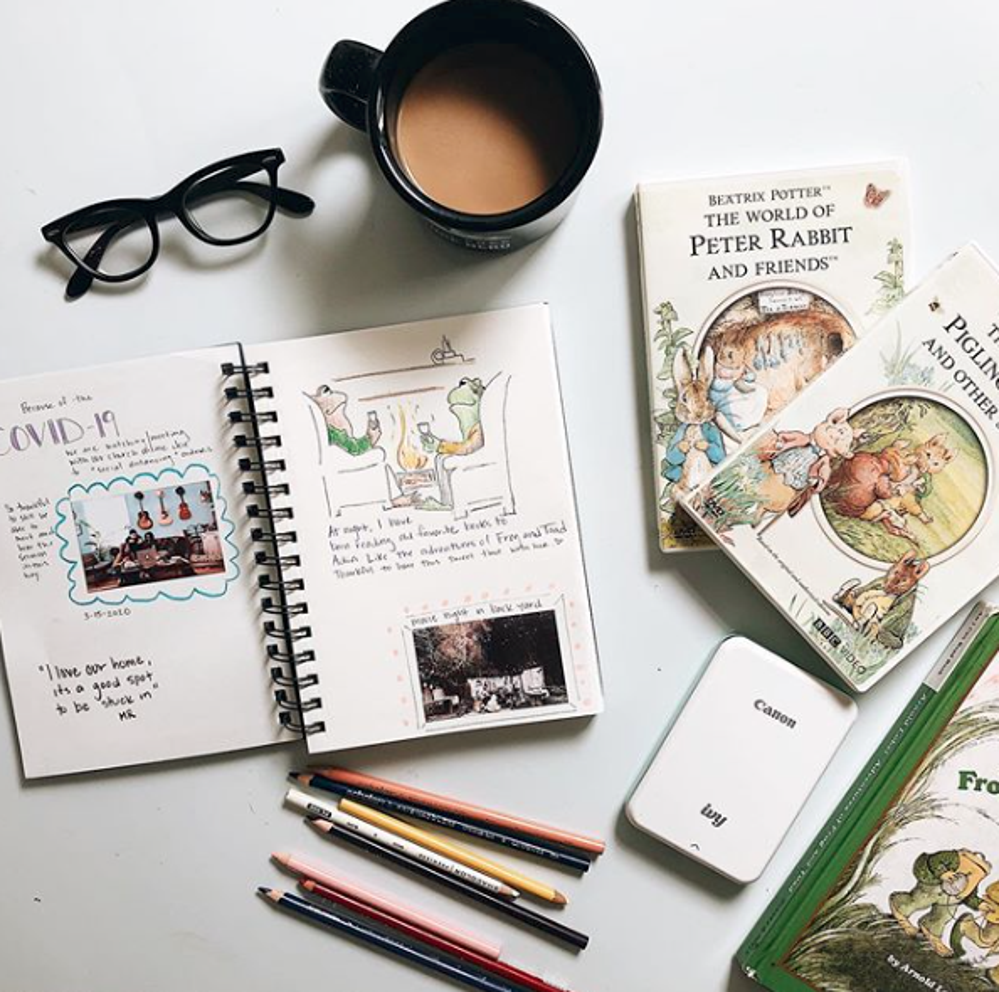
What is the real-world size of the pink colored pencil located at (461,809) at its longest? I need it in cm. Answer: 16.0
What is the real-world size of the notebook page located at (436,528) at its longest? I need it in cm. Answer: 21.1
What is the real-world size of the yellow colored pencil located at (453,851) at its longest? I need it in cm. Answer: 13.2
